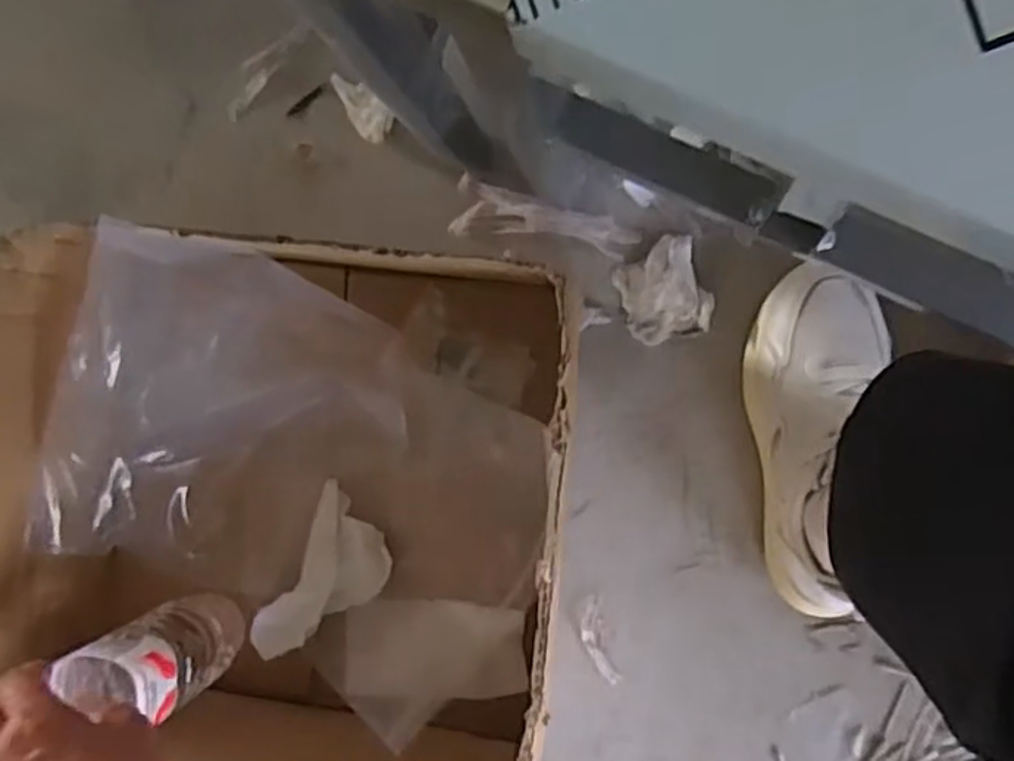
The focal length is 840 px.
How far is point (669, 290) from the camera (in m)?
0.627
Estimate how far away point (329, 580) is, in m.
0.606
